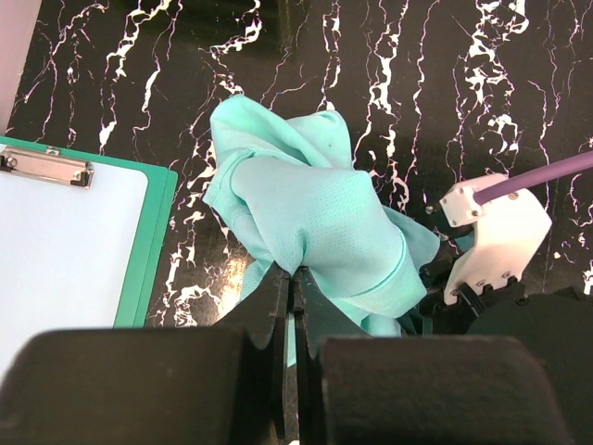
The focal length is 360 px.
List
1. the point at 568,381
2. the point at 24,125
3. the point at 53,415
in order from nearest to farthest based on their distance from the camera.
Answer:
the point at 53,415
the point at 568,381
the point at 24,125

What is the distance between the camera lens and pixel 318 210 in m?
0.15

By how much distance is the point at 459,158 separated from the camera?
0.37 metres

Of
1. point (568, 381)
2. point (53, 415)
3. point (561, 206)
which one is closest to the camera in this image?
point (53, 415)

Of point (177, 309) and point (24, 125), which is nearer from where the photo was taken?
point (177, 309)

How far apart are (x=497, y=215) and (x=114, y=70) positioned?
0.40m

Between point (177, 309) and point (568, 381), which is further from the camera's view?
point (177, 309)

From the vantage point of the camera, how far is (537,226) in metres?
0.21

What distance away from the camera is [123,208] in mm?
375

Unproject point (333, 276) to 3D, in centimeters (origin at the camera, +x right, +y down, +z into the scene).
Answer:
(1.5, 2.2, 15.7)

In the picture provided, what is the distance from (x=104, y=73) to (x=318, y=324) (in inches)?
16.72

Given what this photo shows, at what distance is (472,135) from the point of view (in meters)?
0.37

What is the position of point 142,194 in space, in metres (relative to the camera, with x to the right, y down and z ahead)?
(-0.163, -0.033, 0.376)

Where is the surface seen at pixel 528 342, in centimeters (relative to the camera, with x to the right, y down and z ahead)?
(8.8, 4.4, 13.6)

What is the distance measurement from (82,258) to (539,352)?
0.39 meters

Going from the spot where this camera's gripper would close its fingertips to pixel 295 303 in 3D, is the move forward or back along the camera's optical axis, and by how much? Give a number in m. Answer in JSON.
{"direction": "back", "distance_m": 0.048}

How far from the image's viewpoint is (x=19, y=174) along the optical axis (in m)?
0.38

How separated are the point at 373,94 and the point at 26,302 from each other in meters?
0.42

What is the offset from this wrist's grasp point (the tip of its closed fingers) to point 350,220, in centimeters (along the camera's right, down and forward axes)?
(2.4, -2.2, 0.1)

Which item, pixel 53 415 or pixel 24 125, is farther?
pixel 24 125

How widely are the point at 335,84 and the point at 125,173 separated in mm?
242

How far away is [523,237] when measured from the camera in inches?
8.12

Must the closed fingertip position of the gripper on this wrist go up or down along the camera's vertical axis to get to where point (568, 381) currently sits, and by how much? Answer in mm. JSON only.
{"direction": "down", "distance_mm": 33}

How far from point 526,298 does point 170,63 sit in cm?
39.8

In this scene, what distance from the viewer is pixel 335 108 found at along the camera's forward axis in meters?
0.38

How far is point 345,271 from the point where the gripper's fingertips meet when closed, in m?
0.02

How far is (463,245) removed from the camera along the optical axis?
216 millimetres
